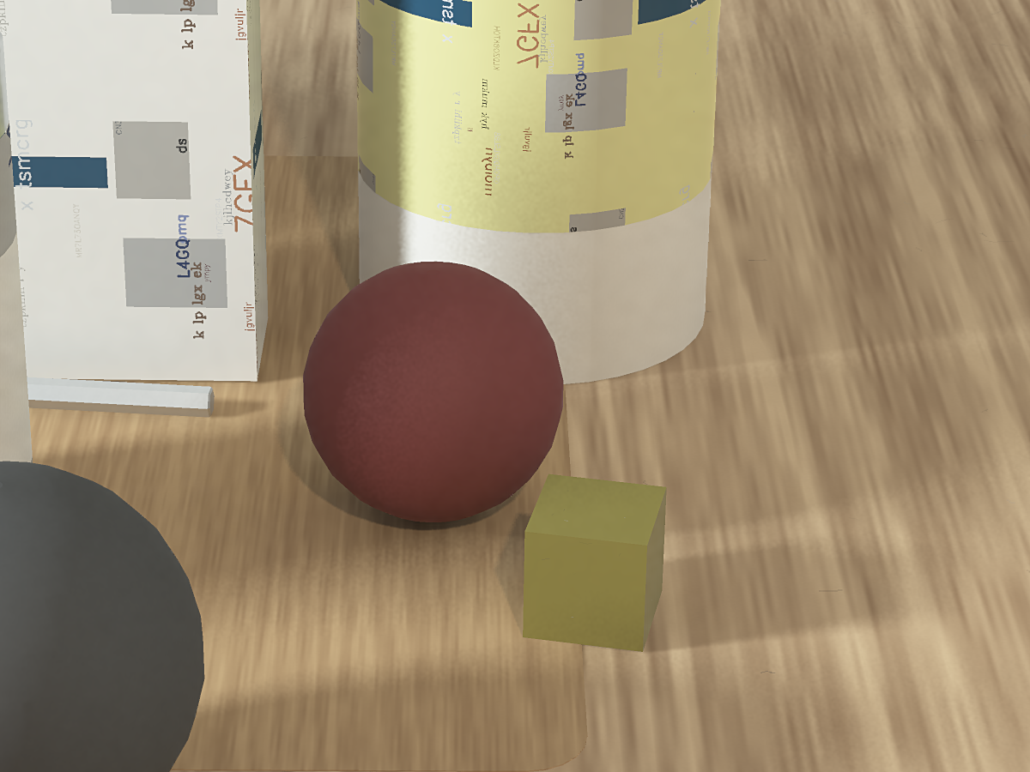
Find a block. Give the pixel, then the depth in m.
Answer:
[594, 562], 0.577 m

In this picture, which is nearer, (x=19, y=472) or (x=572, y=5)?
(x=19, y=472)

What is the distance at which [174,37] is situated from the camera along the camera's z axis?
650 mm

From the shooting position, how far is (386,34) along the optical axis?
0.671 metres

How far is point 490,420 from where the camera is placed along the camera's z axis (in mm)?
600

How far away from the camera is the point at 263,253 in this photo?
0.703m

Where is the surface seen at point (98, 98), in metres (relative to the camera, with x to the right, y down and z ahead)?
(-0.095, -0.066, 0.657)

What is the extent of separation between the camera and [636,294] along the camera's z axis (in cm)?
68.9

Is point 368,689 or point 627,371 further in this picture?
point 627,371

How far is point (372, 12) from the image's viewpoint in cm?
67.4

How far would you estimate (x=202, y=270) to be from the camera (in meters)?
0.677

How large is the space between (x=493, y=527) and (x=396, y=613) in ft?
0.138

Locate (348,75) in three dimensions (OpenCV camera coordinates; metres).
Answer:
(-0.051, -0.095, 0.880)

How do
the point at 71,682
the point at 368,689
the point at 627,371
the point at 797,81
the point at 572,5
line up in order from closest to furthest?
the point at 71,682 < the point at 368,689 < the point at 572,5 < the point at 627,371 < the point at 797,81

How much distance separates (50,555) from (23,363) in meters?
0.118

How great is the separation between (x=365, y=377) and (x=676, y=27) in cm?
12.5

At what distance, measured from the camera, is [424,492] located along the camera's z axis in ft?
1.989

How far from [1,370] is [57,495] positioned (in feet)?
0.301
